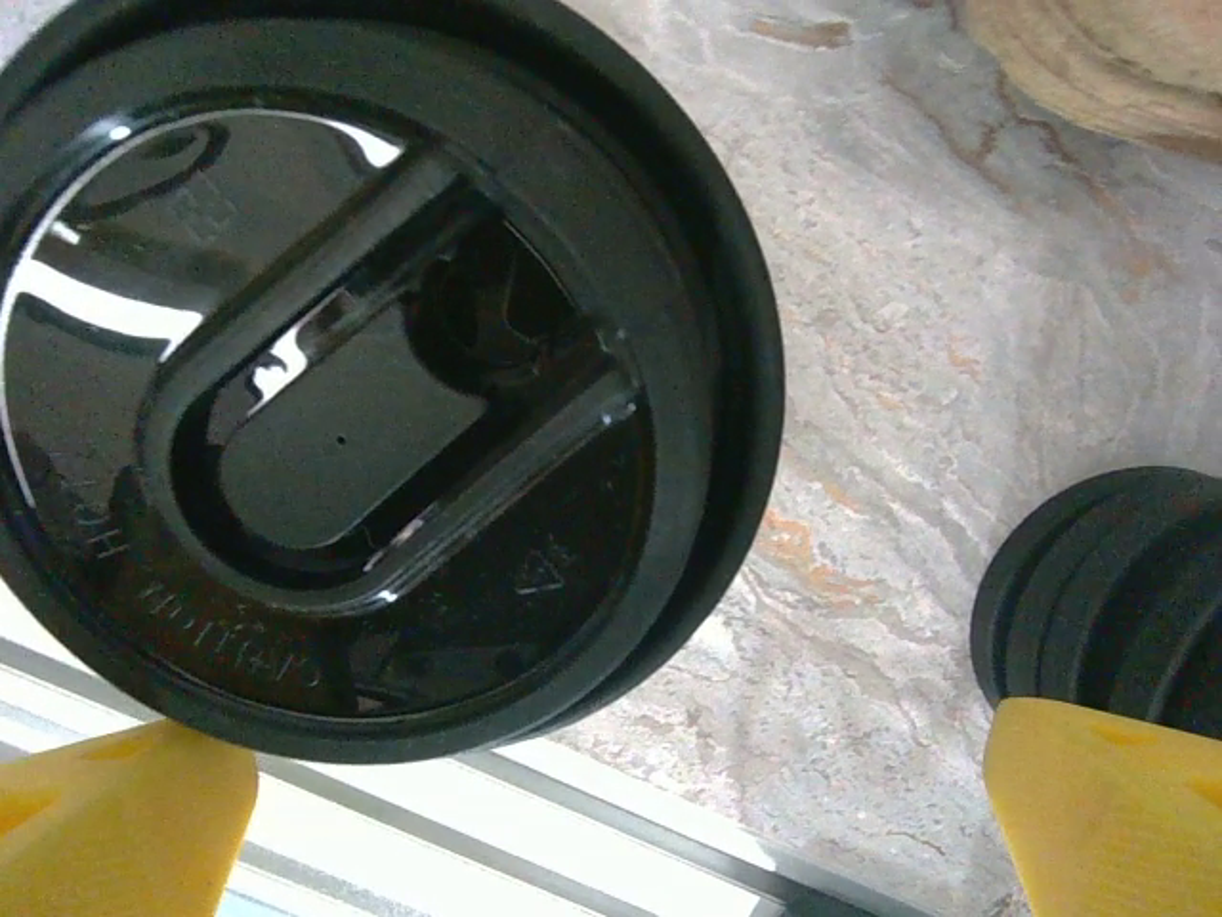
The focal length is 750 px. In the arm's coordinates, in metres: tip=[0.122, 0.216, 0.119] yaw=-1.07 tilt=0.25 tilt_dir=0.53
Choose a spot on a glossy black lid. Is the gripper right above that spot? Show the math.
Glossy black lid: at (363, 362)
Where the gripper would land: (621, 511)
Offset right in the picture ≈ -0.025 m
Offset up in the picture ≈ 0.048 m
Picture right, in the arm's axes = (cos(yaw), sin(yaw)) = (cos(-1.07), sin(-1.07)) = (0.480, -0.877)
Picture up, in the arm's axes = (-sin(yaw), cos(yaw)) = (0.877, 0.480)
Move = offset right × picture right + offset up × picture up = -0.025 × (0.480, -0.877) + 0.048 × (0.877, 0.480) = (0.030, 0.045) m
Target = tip + move = (0.122, 0.216) + (0.030, 0.045) = (0.152, 0.261) m
Distance to move = √(0.030² + 0.045²) = 0.054 m
Lined up (within 0.02 m)? 0.054 ≥ 0.02, so no
